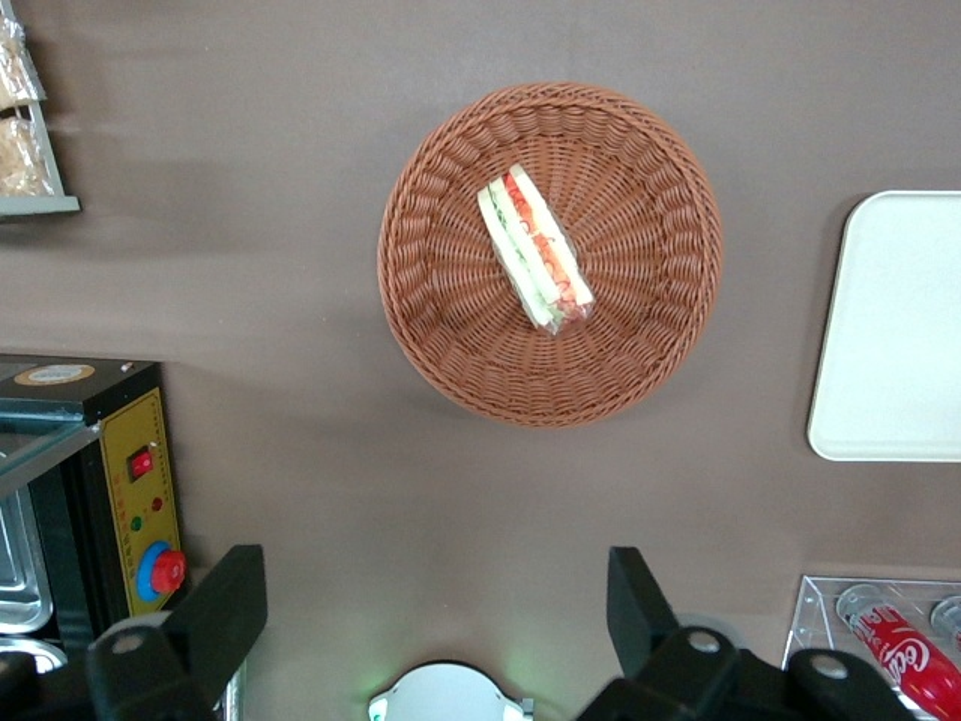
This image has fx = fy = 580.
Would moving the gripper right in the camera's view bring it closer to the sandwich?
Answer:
Yes
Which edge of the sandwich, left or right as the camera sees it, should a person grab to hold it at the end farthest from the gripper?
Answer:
Right
